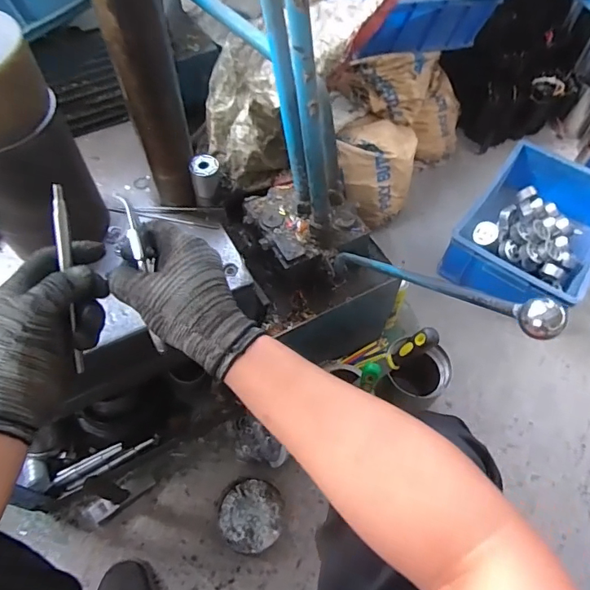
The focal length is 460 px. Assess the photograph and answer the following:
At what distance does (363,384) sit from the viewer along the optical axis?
0.76 m

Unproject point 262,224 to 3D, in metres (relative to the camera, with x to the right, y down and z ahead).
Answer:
(-0.053, -0.115, 0.757)

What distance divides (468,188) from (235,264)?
88.3 centimetres

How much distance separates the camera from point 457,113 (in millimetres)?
1337

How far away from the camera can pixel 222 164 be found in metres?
0.80

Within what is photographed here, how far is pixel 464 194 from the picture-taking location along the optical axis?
4.129 feet

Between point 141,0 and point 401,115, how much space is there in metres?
0.79

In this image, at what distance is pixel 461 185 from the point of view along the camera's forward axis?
127.2 centimetres

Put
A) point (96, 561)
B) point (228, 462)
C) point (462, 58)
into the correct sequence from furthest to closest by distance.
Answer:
point (462, 58)
point (228, 462)
point (96, 561)

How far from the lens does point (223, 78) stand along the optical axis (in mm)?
795

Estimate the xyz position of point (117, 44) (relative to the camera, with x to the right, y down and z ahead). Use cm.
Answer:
(-17.7, -25.1, 46.4)

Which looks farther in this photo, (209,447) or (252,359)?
(209,447)

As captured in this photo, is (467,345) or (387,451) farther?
(467,345)

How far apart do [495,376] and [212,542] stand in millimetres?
651

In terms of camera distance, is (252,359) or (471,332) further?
(471,332)

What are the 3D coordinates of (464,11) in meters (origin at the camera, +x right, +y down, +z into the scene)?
(0.394, -0.657, 1.076)

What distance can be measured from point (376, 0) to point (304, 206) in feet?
1.08

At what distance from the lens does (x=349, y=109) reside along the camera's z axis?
3.646ft

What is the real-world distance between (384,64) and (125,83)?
2.399ft

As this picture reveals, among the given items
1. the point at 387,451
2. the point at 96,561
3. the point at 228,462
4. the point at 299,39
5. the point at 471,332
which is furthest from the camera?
the point at 471,332

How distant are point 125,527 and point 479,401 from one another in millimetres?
727

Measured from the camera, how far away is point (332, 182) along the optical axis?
2.434 feet

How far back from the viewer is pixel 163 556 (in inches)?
31.88
